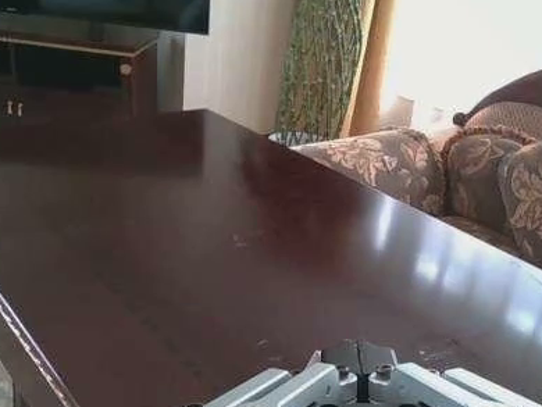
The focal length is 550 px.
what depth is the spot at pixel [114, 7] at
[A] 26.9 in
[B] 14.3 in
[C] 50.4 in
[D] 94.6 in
[D]
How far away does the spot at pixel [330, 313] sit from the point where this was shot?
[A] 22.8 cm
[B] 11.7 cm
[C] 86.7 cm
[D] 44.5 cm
[D]
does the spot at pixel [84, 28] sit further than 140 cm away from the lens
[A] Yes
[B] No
[A]
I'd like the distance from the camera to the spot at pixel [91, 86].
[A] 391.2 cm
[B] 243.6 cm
[B]
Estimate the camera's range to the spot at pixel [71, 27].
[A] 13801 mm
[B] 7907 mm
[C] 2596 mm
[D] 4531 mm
[C]
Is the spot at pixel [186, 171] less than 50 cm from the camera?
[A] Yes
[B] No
[B]
